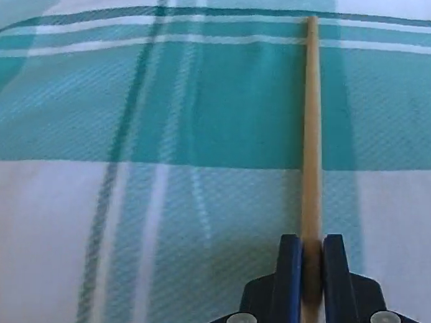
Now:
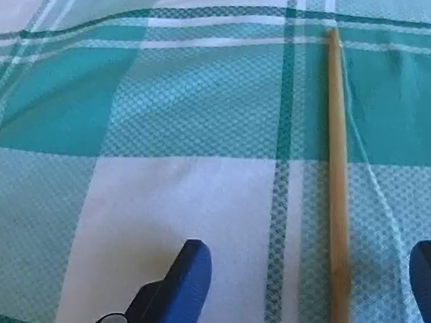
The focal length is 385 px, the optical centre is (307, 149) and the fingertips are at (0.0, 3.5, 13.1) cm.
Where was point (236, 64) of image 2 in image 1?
[96, 67]
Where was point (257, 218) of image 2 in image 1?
[83, 219]
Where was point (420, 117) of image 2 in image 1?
[265, 114]
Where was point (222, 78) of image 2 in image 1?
[82, 82]
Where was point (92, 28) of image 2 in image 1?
out of view
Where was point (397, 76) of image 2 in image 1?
[250, 70]
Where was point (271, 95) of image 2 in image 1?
[120, 97]
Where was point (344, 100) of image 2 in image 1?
[185, 99]
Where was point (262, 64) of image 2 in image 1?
[118, 67]
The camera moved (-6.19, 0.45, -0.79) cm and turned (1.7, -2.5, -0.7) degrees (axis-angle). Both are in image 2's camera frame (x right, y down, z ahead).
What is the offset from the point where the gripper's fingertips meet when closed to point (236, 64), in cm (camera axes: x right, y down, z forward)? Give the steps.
Match in image 1: (96, 67)
Lens distortion: too large to triangulate
Estimated depth ~ 18.1 cm
Right of the camera ~ -3.5 cm
Down from the camera ~ -4.1 cm
From the fingertips = (right, down, depth) - fingertips = (-3.5, -4.1, 18.1) - (0.0, 3.5, 13.1) = (-3.5, -7.6, 5.0) cm
Between the fingers? no
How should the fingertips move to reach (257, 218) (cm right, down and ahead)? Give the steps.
Match in image 1: (83, 219)
Lens distortion: too large to triangulate
Estimated depth ~ 13.7 cm
Right of the camera = (x - centre x) * depth / focal length = (257 - 307) * 13.7 / 385 = -1.8 cm
Down from the camera = (y - centre y) * depth / focal length = (218 - 149) * 13.7 / 385 = 2.5 cm
From the fingertips = (right, down, depth) - fingertips = (-1.8, 2.5, 13.7) - (0.0, 3.5, 13.1) = (-1.8, -1.0, 0.6) cm
Between the fingers? maybe
